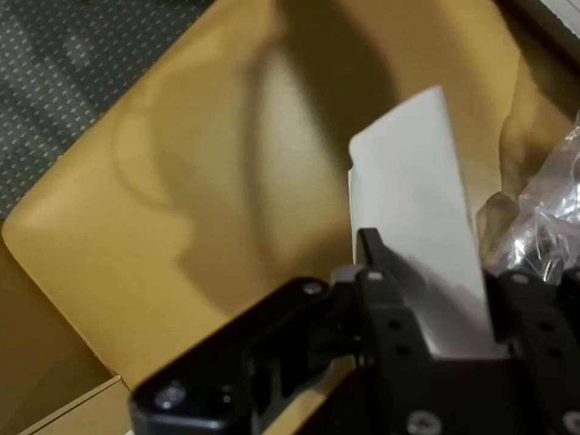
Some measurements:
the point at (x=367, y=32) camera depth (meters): 0.43
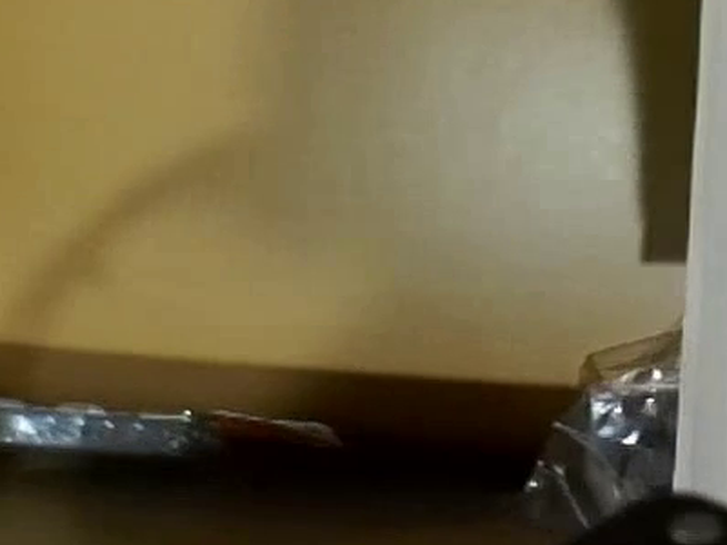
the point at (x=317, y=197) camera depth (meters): 0.61
